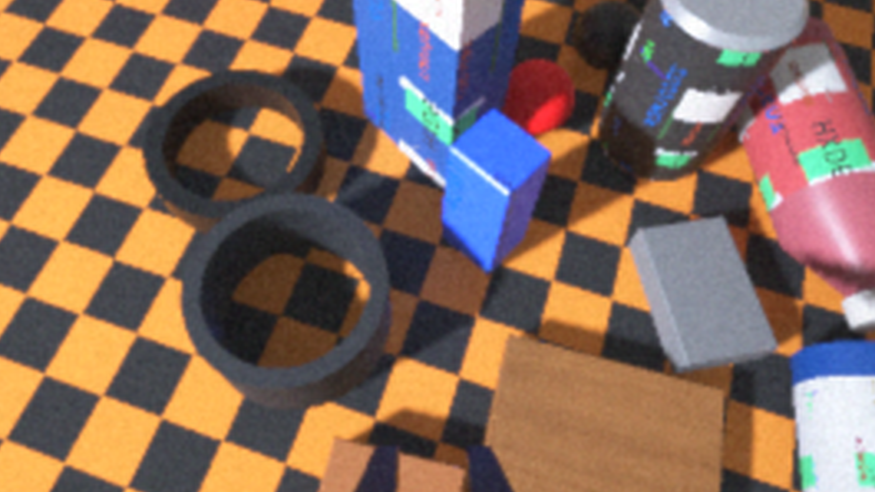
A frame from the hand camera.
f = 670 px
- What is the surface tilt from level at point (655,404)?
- roughly 0°
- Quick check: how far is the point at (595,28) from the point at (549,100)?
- roughly 6.2 cm
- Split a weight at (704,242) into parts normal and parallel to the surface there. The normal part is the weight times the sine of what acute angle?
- roughly 90°
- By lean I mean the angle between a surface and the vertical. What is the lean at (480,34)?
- roughly 0°
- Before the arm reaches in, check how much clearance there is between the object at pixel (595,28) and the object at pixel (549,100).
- roughly 2.4 cm
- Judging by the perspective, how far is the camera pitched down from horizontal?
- roughly 66°
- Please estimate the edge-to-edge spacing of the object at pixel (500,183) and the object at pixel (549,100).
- roughly 4.6 cm
